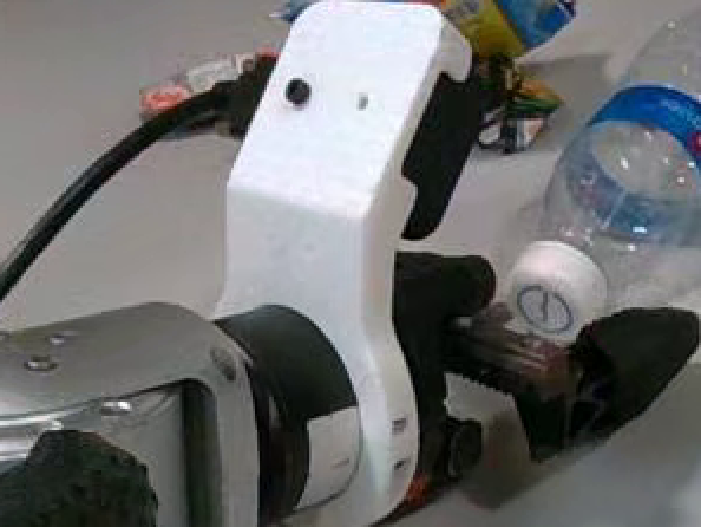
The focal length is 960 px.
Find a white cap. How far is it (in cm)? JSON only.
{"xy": [558, 287], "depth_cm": 27.8}
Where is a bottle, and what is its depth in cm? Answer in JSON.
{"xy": [636, 178], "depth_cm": 32.5}
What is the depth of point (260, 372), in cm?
20.6
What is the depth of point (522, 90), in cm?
45.3
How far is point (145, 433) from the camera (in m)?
0.18
